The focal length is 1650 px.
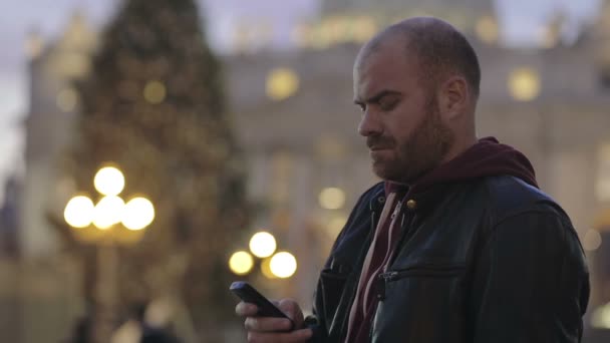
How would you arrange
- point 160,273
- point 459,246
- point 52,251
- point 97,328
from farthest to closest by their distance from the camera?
point 52,251 > point 160,273 > point 97,328 > point 459,246

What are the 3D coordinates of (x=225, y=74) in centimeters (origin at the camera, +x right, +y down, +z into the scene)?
(-186, -226, 3859)

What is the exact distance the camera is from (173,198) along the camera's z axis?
1387 inches

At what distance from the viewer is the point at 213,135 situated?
120ft

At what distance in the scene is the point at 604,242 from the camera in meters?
14.0

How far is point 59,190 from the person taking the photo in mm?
73188

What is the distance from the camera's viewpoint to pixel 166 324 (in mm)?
26266

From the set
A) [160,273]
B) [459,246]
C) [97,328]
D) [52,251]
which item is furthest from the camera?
[52,251]

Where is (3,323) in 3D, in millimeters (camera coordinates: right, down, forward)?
(-5651, 2849, 30984)

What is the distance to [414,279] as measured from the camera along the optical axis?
3.68 m

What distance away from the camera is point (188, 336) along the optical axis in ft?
119

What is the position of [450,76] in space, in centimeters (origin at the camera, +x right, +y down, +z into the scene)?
(34, -22, 390)

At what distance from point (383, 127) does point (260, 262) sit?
567 inches

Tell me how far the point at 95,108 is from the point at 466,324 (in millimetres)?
32047

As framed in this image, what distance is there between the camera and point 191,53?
35.9 meters

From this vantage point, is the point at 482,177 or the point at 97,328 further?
the point at 97,328

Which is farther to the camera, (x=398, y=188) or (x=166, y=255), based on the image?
(x=166, y=255)

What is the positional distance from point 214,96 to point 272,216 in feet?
99.1

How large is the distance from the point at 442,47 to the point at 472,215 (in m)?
0.44

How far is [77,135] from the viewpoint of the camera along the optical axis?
120 ft

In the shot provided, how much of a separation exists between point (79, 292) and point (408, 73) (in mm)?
30741

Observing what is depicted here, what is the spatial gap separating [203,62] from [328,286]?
1256 inches

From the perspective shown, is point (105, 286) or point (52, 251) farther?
point (52, 251)
